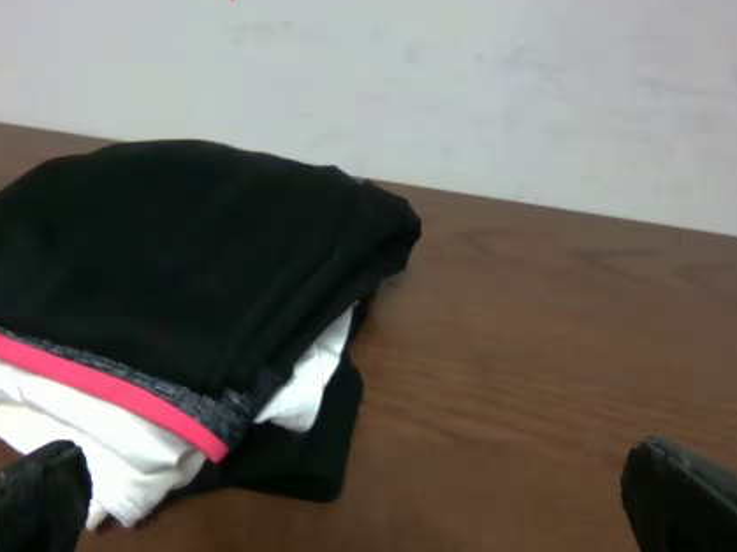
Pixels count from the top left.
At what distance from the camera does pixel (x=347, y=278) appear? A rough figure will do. 0.31m.
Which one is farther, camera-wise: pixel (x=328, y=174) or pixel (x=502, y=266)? Pixel (x=502, y=266).
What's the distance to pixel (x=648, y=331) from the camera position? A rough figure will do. 0.44m.
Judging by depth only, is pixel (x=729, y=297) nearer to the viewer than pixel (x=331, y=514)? No.
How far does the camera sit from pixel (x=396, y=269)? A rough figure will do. 0.40m.
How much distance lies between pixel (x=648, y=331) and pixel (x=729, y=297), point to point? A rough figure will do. 0.12m.
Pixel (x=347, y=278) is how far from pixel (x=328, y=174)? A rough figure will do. 0.10m.
